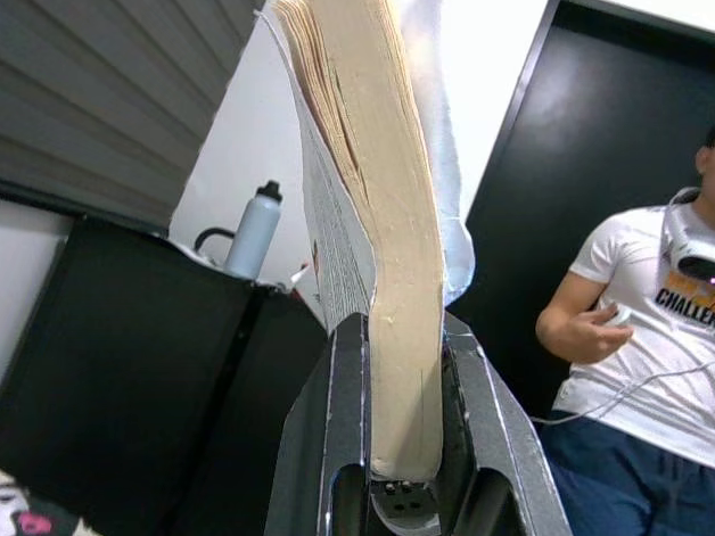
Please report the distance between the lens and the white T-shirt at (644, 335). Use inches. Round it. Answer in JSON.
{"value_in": 38}
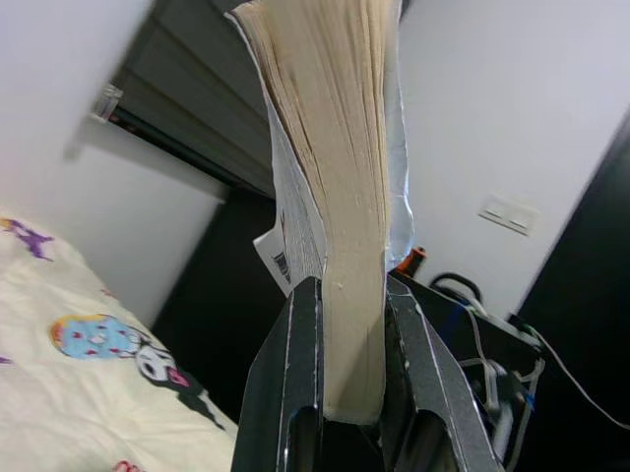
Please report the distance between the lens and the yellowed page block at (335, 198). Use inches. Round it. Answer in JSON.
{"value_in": 4}
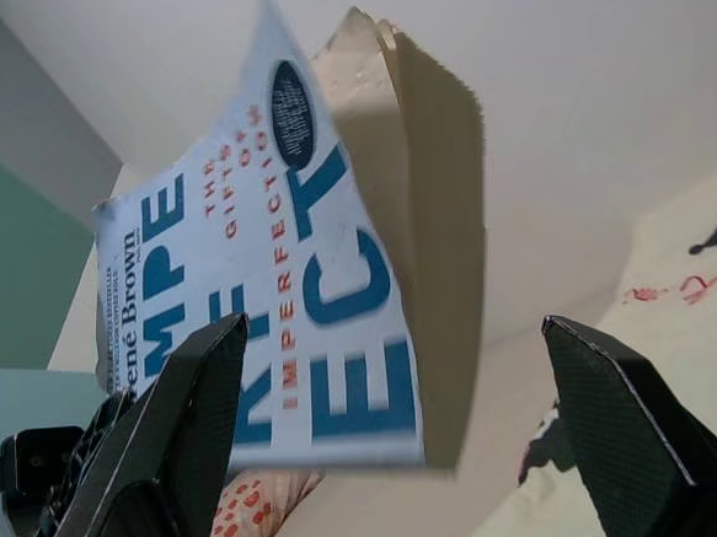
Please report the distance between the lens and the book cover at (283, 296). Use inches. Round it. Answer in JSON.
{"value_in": 6}
